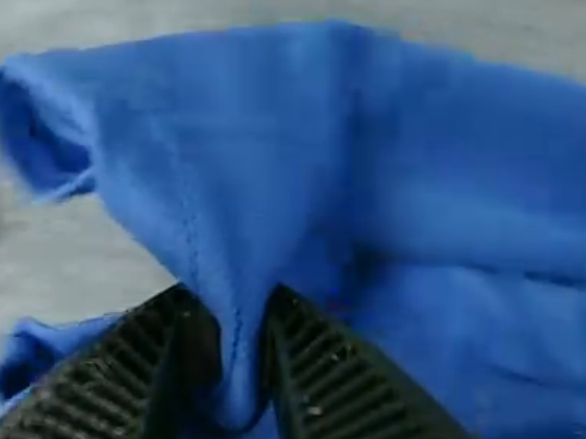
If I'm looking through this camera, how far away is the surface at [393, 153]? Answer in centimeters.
Looks like 18.0 cm.
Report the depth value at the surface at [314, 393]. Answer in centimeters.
10.1 cm from the camera.
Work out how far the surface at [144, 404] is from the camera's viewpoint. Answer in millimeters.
Maybe 97 mm.
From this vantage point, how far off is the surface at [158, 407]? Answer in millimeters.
102 mm.
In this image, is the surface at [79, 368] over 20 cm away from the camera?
no
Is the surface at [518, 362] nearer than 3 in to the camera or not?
no
